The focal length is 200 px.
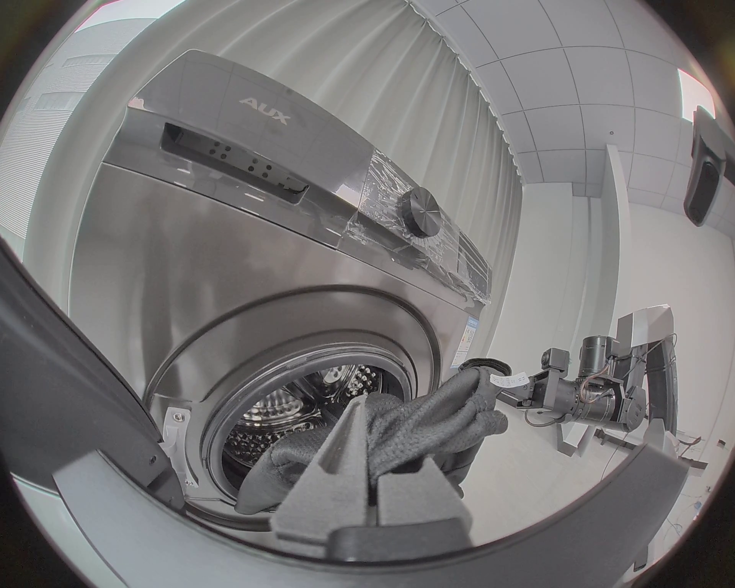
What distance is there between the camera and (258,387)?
159 millimetres

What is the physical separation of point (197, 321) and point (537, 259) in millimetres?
2812

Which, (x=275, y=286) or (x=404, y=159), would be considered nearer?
(x=275, y=286)

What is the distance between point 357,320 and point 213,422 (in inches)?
7.12

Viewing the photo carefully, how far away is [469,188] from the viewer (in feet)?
3.93

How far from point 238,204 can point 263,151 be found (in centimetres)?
4.2

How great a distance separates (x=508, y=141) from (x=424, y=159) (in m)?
1.85

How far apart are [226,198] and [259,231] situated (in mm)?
34

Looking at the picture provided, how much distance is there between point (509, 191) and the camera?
68.80 inches

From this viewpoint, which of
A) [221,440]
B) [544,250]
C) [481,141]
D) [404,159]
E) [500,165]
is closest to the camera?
[221,440]

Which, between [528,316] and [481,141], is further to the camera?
[528,316]

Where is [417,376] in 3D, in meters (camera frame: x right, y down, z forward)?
(0.084, 0.138, 0.312)

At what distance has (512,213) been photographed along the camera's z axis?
1.86 metres

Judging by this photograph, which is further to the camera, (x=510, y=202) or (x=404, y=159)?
(x=510, y=202)

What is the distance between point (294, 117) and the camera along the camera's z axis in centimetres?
12.3

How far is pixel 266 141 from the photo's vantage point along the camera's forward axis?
0.11m

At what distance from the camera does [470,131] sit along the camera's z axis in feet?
3.68

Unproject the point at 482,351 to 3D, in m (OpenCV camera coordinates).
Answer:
(1.271, 0.635, 1.957)

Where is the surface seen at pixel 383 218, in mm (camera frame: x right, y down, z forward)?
(15, -73, 184)

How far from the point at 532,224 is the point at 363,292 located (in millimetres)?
2883

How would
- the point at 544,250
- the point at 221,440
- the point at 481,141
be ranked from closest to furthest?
the point at 221,440 < the point at 481,141 < the point at 544,250

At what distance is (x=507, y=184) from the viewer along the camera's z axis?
5.542 feet

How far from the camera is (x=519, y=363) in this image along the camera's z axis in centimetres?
181.2
